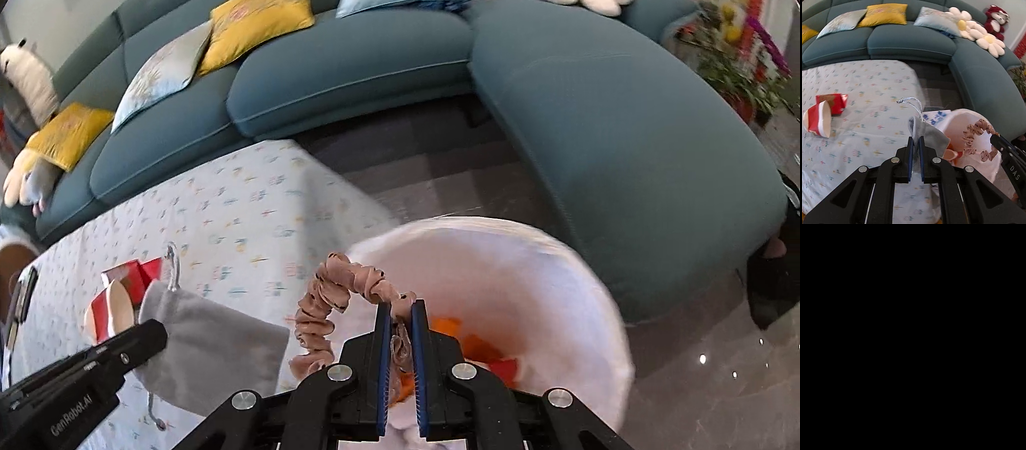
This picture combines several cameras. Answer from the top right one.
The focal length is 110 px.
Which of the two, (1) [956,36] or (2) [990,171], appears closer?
(2) [990,171]

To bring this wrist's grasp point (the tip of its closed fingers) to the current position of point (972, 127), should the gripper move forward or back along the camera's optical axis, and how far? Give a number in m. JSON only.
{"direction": "forward", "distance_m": 0.031}

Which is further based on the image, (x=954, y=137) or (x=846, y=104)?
(x=954, y=137)

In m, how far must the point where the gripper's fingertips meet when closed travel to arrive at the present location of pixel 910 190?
0.150

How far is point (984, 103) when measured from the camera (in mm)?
482

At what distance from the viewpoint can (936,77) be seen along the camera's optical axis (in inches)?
40.18

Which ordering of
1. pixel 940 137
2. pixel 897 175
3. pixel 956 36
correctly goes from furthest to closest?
pixel 956 36, pixel 940 137, pixel 897 175

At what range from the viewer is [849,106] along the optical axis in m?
0.254

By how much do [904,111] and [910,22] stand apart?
0.951 m

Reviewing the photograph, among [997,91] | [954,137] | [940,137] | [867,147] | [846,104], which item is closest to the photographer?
[940,137]

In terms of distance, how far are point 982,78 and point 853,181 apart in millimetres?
726

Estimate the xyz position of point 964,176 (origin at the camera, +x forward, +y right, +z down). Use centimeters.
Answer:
(5.8, 3.5, 4.5)

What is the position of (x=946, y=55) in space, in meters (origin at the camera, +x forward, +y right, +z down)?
(0.759, 0.268, -0.469)

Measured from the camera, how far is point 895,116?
0.267 m

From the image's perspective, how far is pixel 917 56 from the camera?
78.3 centimetres

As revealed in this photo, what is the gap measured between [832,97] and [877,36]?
2.101ft

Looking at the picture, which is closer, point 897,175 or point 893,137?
point 897,175

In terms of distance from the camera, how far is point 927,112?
0.571m

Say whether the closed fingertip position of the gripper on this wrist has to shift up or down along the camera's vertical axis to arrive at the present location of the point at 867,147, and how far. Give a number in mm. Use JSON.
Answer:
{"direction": "down", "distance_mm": 46}

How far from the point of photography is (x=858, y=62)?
341 mm

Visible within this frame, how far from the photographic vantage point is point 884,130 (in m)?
0.245

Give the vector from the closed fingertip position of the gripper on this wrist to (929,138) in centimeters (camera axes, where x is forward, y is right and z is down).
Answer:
(1.1, 2.0, 0.2)

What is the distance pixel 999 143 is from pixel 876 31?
3.033 ft

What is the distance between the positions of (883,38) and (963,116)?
717 millimetres

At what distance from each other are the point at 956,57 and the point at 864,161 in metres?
0.867

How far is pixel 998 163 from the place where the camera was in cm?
22.5

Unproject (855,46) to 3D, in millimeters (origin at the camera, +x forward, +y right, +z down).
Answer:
(586, -429, -477)
